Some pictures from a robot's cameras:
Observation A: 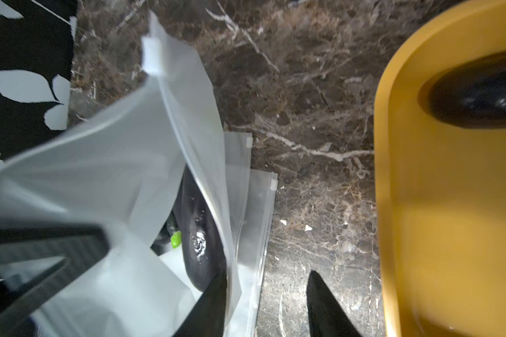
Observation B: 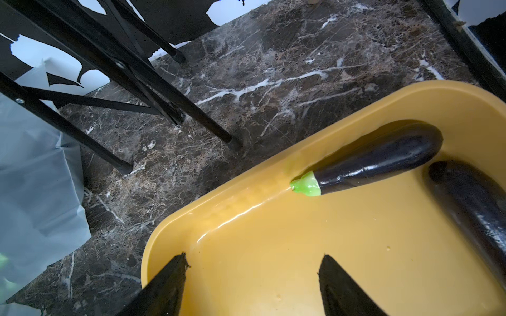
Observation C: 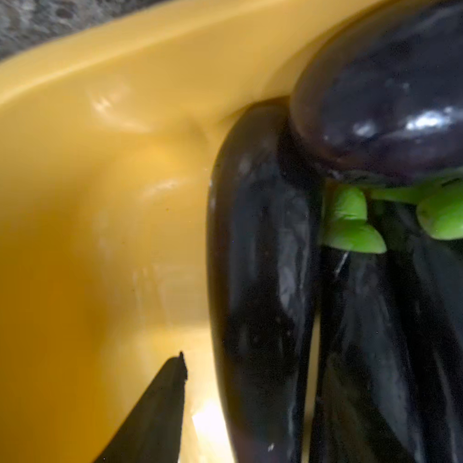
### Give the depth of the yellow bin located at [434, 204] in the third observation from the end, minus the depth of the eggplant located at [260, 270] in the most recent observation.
73 mm.

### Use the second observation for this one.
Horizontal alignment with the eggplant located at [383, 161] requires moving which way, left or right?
Right.

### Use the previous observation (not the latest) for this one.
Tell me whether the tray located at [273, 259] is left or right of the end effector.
Right.

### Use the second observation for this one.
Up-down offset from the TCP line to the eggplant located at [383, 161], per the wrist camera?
7 mm up.

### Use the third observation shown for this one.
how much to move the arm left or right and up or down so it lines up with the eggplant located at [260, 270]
3 mm right and 33 mm up.

